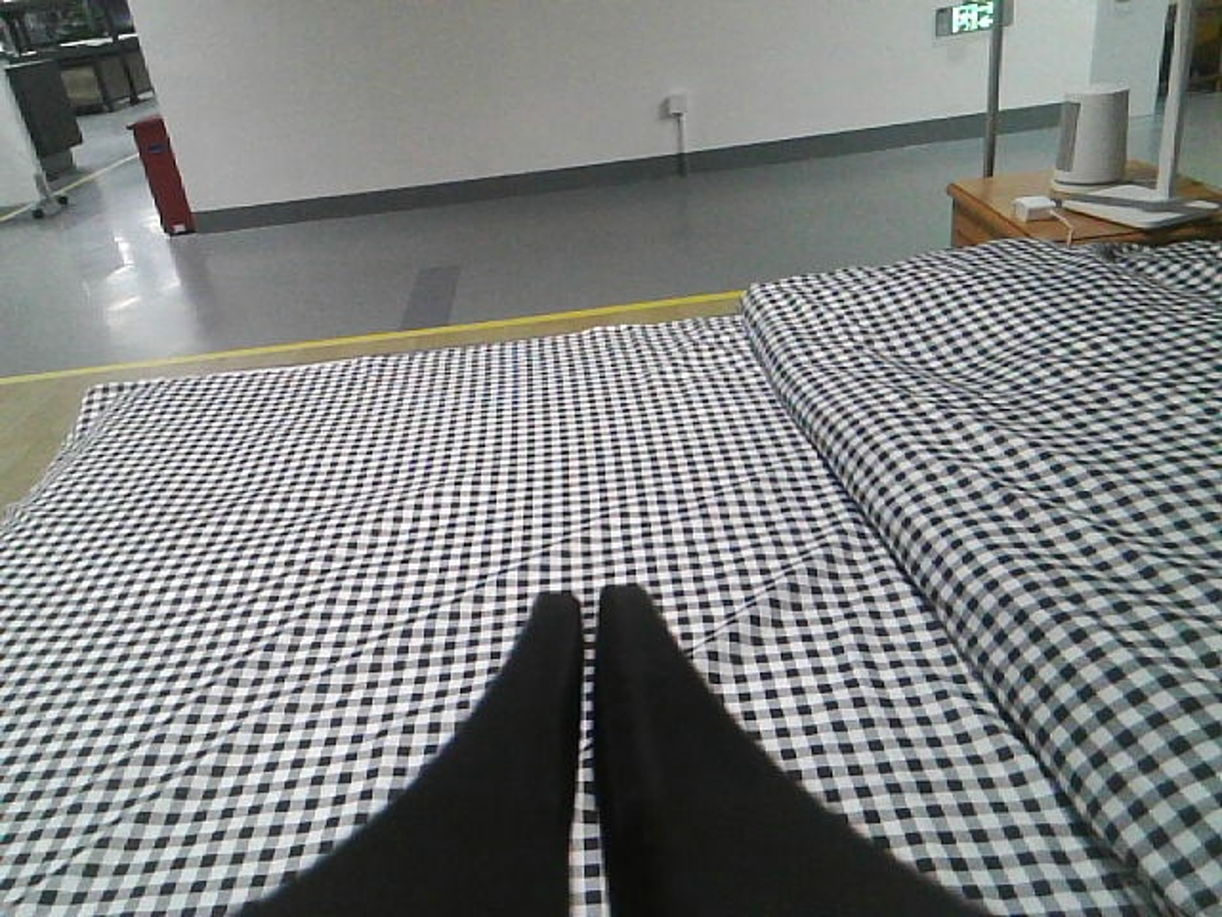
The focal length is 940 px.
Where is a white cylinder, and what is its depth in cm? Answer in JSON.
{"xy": [1093, 153], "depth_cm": 181.8}
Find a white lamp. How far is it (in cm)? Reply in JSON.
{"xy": [1131, 205], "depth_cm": 169.7}
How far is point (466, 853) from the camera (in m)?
0.07
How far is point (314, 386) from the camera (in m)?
1.44
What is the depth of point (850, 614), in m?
0.81
